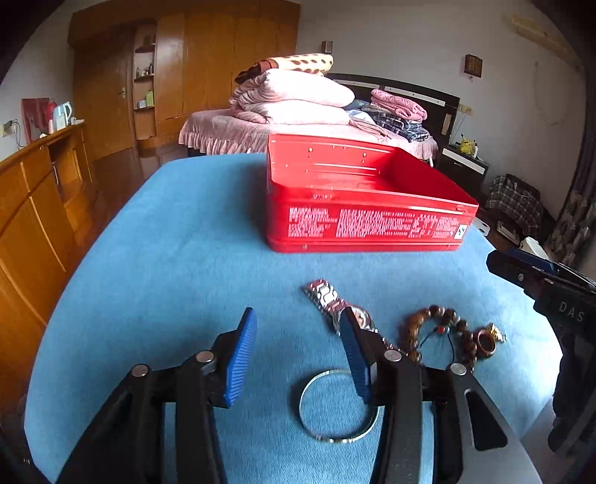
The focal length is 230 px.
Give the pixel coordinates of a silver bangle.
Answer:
[337,406]

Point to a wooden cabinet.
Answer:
(34,209)

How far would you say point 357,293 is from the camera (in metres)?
0.18

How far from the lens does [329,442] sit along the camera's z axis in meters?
0.10

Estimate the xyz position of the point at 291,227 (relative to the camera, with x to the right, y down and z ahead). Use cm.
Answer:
(-0.6, -2.3, 19.6)

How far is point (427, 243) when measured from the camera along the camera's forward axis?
22.8 centimetres

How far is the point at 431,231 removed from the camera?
0.720ft

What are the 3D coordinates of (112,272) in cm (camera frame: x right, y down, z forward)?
(-18.3, 1.8, 17.0)

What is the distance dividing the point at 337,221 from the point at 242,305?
0.348 ft

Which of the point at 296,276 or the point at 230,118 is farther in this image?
the point at 230,118

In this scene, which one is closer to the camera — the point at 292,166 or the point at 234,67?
the point at 292,166

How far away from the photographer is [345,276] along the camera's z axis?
0.648ft

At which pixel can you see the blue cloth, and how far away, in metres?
[179,242], 0.214 metres

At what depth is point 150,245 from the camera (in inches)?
8.14

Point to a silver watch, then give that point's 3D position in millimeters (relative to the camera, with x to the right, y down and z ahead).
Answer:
(328, 302), at (23, 37, 170)

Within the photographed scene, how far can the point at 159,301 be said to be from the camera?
0.16 metres

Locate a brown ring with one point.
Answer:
[486,341]

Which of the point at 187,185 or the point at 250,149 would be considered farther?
the point at 250,149

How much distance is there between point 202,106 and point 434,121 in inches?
118.78

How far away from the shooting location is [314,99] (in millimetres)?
1078

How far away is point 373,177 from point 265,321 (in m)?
0.35

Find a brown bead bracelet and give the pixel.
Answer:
(436, 328)

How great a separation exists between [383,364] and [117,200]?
6.575 ft
